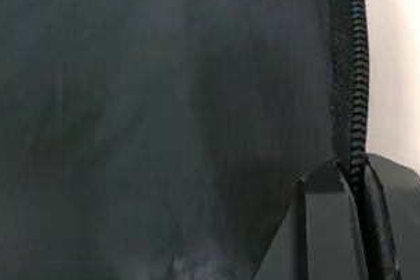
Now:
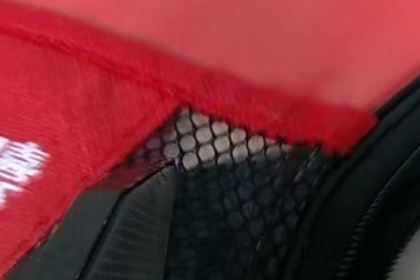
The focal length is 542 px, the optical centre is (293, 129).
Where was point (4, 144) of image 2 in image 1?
out of view
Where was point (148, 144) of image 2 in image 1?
out of view
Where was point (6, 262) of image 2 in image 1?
out of view
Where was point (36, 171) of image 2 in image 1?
out of view
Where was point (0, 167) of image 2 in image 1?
out of view
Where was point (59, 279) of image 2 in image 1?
on the gripper
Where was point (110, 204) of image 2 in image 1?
on the gripper
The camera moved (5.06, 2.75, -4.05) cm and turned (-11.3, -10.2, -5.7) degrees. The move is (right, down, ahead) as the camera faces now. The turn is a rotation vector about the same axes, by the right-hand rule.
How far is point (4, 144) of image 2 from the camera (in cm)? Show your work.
Match in image 1: out of view, so can't triangulate
Depth ≈ 11.8 cm
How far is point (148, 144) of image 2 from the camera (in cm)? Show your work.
Match in image 1: out of view, so can't triangulate
Depth ≈ 11.2 cm
